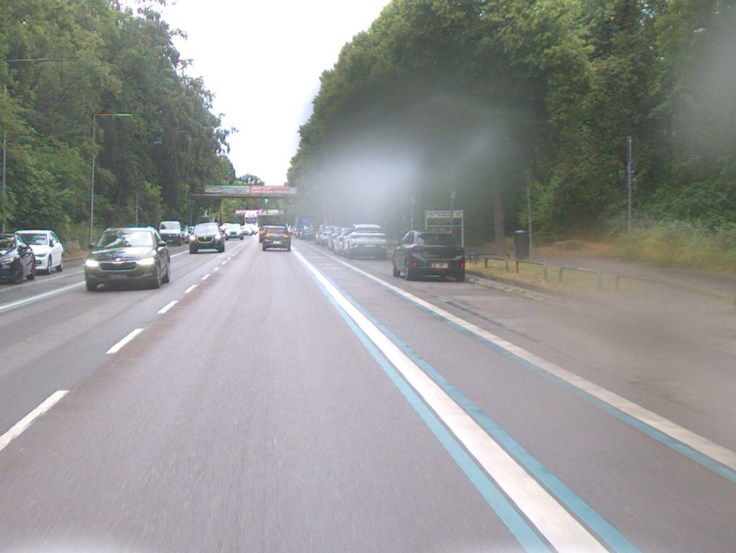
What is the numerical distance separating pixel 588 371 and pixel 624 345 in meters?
3.03

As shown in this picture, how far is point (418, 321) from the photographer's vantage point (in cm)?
1823

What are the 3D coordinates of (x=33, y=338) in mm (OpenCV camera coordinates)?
(-4688, 824, 15101)

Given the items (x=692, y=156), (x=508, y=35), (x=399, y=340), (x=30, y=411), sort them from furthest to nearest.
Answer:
1. (x=692, y=156)
2. (x=508, y=35)
3. (x=399, y=340)
4. (x=30, y=411)

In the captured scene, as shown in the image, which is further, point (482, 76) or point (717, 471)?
point (482, 76)

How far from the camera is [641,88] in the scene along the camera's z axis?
4292 centimetres

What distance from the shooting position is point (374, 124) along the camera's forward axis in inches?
1894

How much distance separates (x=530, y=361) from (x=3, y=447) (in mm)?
7018

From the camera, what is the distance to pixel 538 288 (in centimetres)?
2582

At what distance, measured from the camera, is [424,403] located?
9.84 metres

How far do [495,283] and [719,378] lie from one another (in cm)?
1734

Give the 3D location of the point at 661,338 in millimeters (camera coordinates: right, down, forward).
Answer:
(4244, 852, 16169)

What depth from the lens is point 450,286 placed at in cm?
2924

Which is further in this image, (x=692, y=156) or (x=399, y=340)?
(x=692, y=156)

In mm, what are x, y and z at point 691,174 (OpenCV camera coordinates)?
(12473, -3790, 42996)

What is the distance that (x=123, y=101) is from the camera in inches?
2834

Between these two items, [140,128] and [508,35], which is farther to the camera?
[140,128]

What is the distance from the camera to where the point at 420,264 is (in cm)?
3172

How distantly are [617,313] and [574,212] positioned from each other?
3041 cm

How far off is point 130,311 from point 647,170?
2859 cm

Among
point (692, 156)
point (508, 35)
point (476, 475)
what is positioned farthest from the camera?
point (692, 156)

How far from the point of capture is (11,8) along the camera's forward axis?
1314 inches

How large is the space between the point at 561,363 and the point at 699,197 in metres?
29.9
